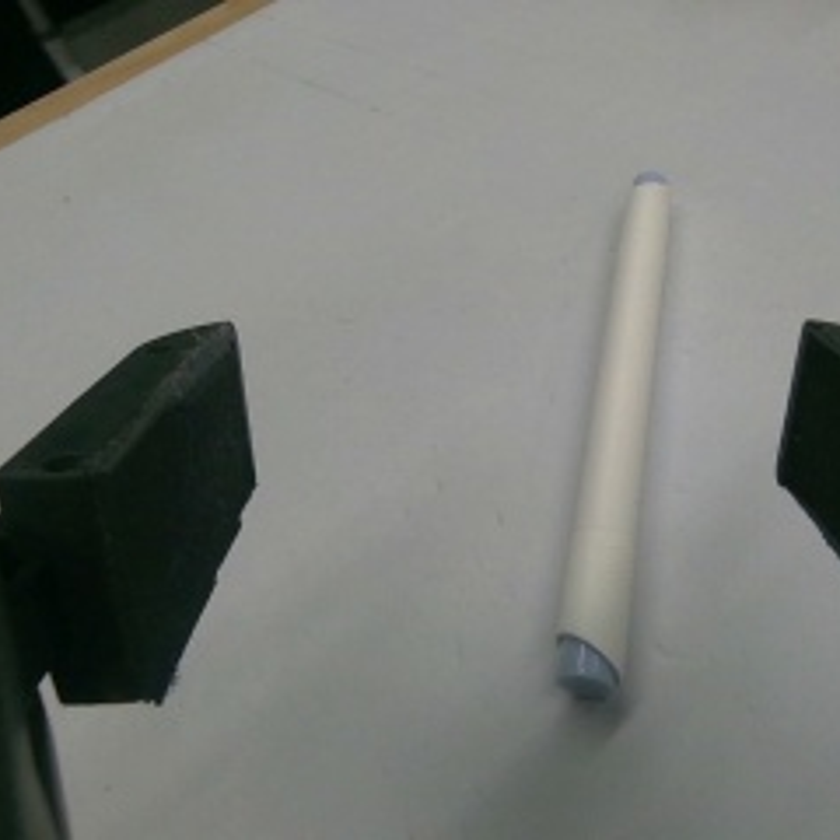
> Give your best guess for how wide the white marker pen is. Measure in centimetres.
Approx. 1.2 cm.
